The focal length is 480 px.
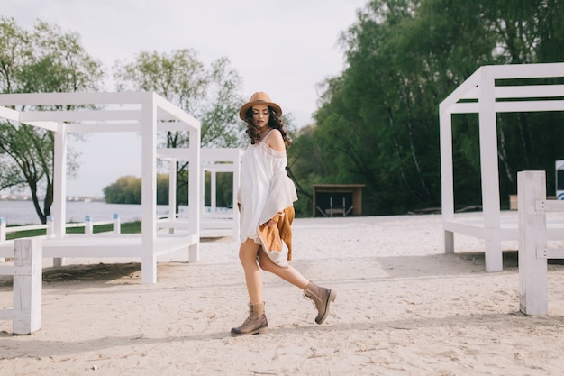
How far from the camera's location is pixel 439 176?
92.5 ft

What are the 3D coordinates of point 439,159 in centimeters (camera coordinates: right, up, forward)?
(929, 170, 2812)

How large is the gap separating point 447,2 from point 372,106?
794 cm

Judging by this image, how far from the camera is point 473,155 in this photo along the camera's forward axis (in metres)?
22.8

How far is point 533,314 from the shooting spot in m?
4.12

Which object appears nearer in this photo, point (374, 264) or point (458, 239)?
point (374, 264)

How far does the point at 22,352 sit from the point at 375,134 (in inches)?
1220

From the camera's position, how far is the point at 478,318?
406 cm

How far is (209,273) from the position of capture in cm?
713

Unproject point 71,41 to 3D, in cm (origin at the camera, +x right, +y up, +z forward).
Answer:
(-969, 672, 2192)

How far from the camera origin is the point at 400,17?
30.1 m

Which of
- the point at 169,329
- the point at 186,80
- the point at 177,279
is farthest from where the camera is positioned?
the point at 186,80

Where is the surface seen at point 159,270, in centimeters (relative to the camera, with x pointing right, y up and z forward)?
(-194, -132, 757)

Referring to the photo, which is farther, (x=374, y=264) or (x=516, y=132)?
(x=516, y=132)

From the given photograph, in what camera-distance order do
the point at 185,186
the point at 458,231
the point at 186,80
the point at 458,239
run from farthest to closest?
1. the point at 185,186
2. the point at 186,80
3. the point at 458,239
4. the point at 458,231

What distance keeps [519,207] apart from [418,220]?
48.4ft

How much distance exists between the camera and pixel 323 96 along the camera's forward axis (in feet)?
131

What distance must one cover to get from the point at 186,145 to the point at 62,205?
18945 millimetres

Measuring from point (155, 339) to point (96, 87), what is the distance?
21.5 meters

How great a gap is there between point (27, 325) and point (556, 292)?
5.17 m

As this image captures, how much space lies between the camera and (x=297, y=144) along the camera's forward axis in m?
42.0

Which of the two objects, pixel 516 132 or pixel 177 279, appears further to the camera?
pixel 516 132

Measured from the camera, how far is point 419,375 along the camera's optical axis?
2.71m
